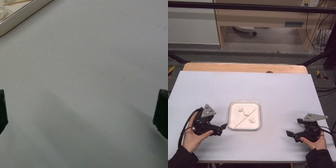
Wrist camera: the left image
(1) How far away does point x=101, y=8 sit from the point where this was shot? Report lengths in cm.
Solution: Maybe 19.0 cm.
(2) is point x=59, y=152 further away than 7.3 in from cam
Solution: No
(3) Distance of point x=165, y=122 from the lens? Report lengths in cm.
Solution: It's 8.2 cm away.
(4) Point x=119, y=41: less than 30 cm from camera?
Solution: Yes
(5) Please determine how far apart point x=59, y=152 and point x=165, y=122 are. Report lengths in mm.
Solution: About 66 mm, straight-line.
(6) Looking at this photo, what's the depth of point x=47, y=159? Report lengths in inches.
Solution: It's roughly 3.9 in from the lens.
